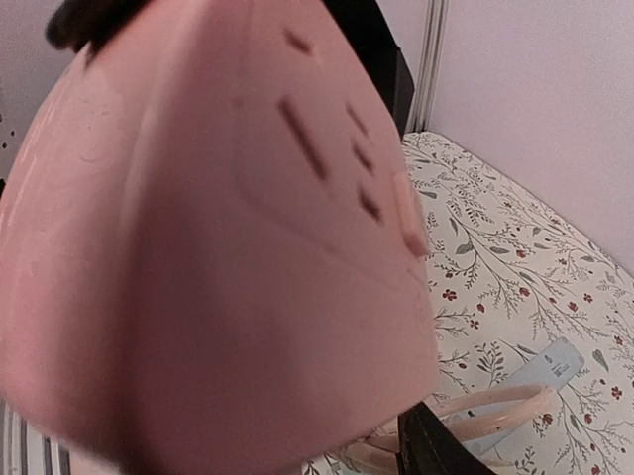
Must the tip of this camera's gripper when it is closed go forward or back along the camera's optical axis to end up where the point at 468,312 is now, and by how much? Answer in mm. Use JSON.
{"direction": "forward", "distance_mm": 242}

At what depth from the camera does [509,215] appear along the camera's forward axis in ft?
1.58

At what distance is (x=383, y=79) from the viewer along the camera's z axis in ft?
0.31

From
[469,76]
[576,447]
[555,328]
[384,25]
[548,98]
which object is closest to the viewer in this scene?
[384,25]

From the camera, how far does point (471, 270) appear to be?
0.38m

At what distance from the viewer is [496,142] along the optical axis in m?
0.59

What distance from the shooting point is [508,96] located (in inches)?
20.84

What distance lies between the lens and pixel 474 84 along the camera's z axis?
59.5 cm

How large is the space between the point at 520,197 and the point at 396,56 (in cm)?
54.3

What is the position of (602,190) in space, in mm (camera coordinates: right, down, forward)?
(457, -73, 406)

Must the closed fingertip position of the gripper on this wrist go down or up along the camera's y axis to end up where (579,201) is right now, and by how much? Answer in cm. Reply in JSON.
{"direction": "up", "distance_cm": 11.1}

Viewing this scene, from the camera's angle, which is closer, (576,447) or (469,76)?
(576,447)

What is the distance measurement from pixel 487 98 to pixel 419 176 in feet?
0.78

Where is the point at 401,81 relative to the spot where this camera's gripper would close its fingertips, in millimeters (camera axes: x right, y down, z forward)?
(25, -102, 5)

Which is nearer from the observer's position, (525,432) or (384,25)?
(384,25)

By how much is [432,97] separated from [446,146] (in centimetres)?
13.8

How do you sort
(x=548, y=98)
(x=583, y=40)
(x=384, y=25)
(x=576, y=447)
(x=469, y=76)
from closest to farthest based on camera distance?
(x=384, y=25)
(x=576, y=447)
(x=583, y=40)
(x=548, y=98)
(x=469, y=76)

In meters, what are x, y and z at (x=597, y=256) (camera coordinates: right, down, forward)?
(0.443, 0.033, 0.409)

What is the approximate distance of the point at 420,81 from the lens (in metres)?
0.70

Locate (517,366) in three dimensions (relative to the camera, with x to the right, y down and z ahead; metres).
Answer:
(0.199, 0.131, 0.280)

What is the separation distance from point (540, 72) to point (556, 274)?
34.8 centimetres

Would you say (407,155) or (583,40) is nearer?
(583,40)

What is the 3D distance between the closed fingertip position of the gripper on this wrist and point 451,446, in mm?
43

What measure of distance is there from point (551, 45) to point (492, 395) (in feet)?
1.79

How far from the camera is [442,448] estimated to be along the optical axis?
0.06m

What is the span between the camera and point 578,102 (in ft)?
1.33

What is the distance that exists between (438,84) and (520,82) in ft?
0.72
